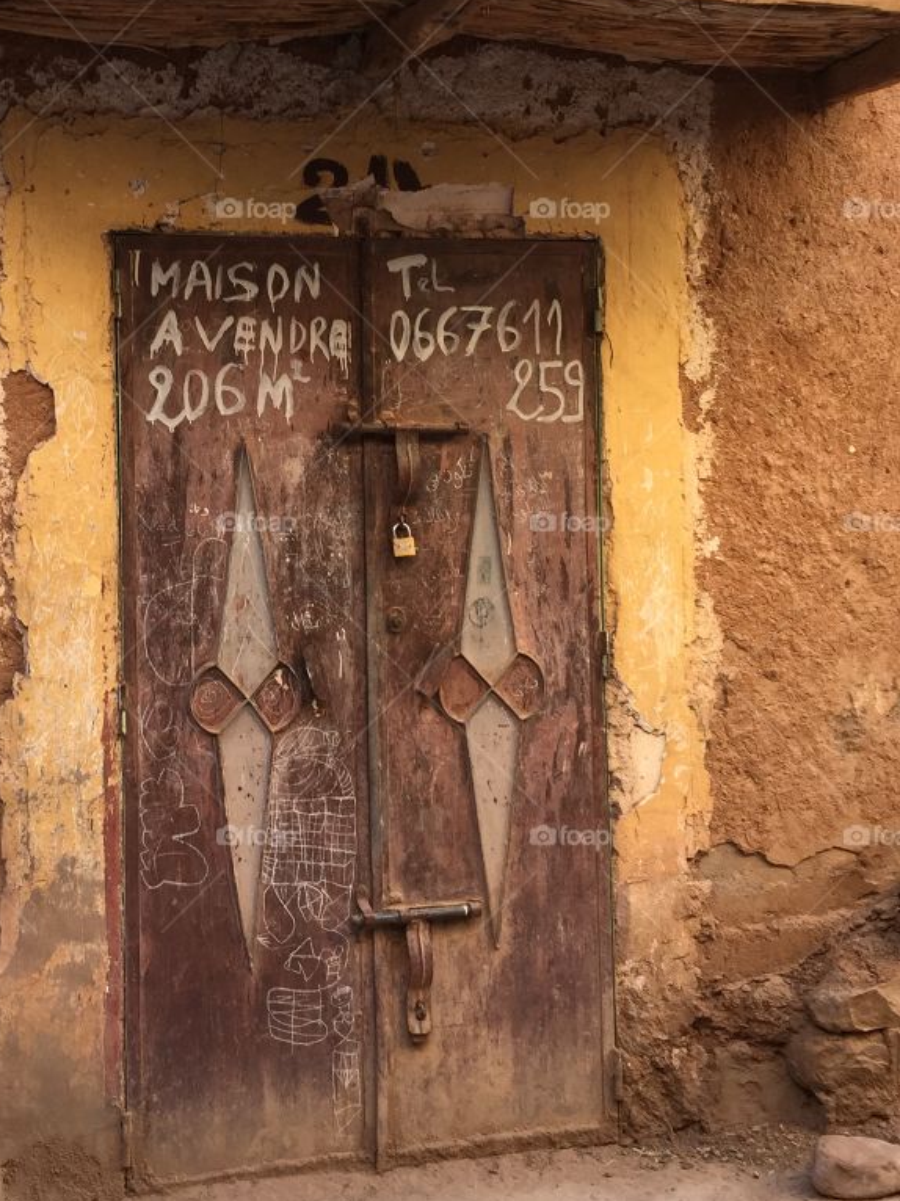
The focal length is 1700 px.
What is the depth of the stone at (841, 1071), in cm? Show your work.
Endpoints: (791, 1076), (895, 1076)
Actual size ≈ 26.9 cm
Size in pixels = 895 - 791 = 104 px
Depth = focal length * actual size / size in pixels = 1700 * 26.9 / 104 = 439.7 cm
